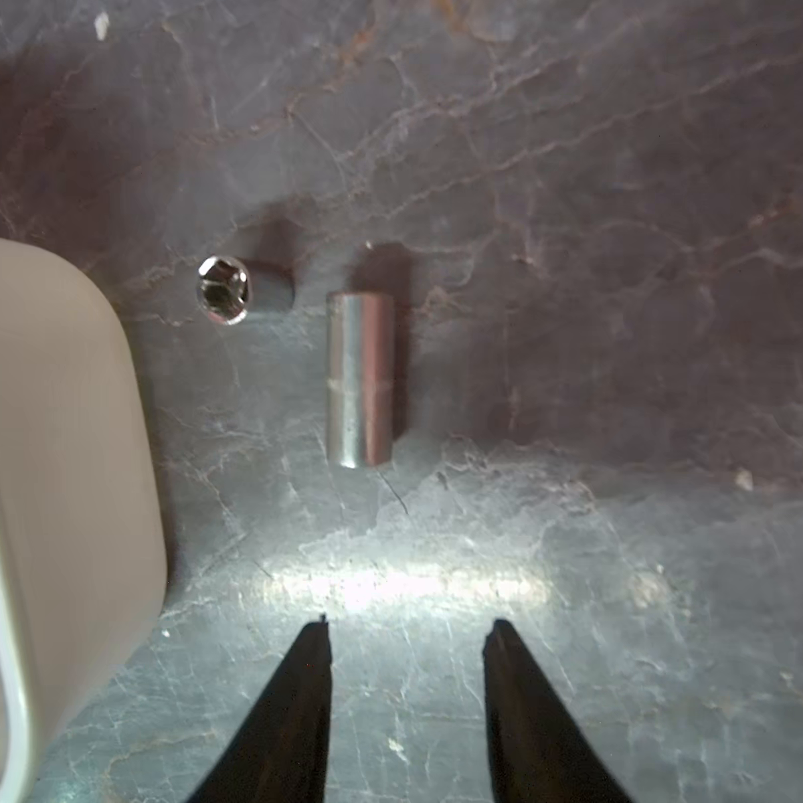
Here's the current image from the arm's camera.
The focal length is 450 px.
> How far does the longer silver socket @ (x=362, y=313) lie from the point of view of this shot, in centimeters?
12.2 cm
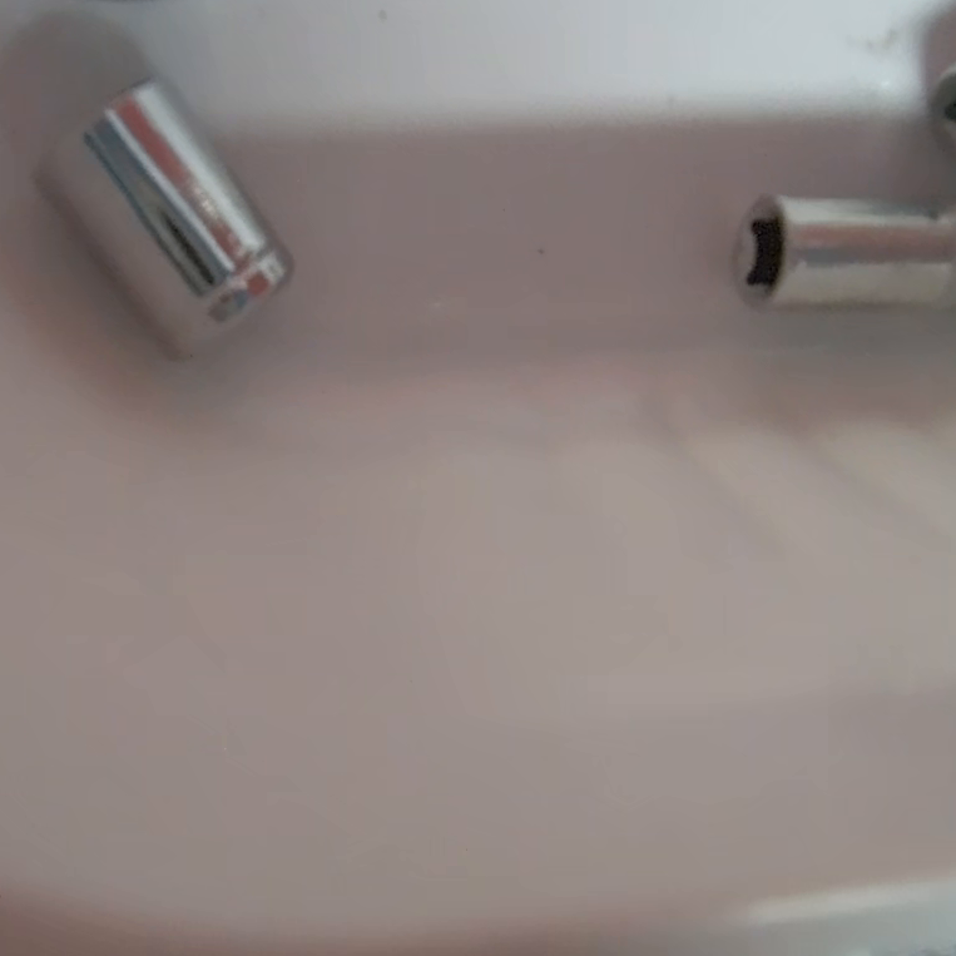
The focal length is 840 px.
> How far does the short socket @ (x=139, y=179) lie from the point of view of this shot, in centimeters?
7.7 cm
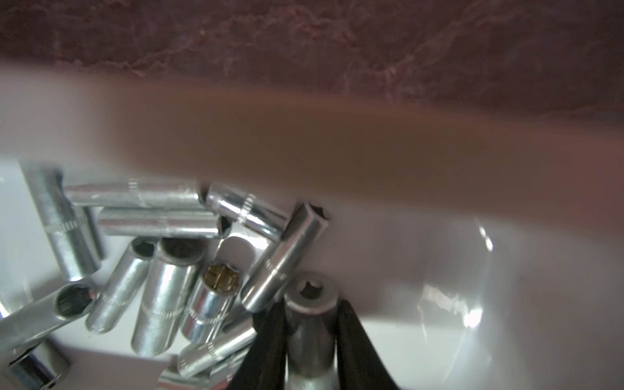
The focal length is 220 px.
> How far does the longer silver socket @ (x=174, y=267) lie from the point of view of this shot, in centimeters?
8.0 cm
